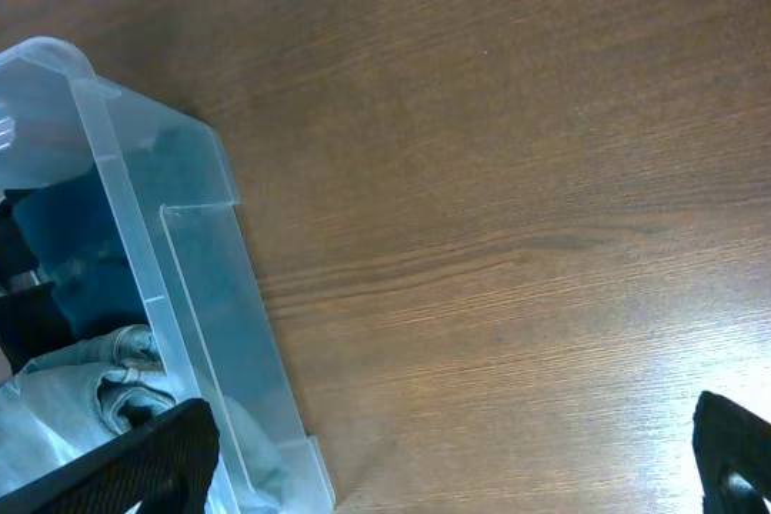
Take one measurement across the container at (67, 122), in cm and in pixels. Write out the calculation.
True size ≈ 36.5 cm
Edges: (15, 47), (329, 480)
Apparent size = √((329 − 15)² + (480 − 47)²) = 535 px
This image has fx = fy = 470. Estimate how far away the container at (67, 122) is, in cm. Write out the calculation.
Distance from the camera = focal length × true size ÷ apparent size = 470 × 36.5 ÷ 535 = 32.1 cm
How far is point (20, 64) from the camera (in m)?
0.26
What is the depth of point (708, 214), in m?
0.32
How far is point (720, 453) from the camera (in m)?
0.08
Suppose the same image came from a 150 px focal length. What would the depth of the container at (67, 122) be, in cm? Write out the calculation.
Distance from the camera = focal length × true size ÷ apparent size = 150 × 36.5 ÷ 535 = 10.2 cm
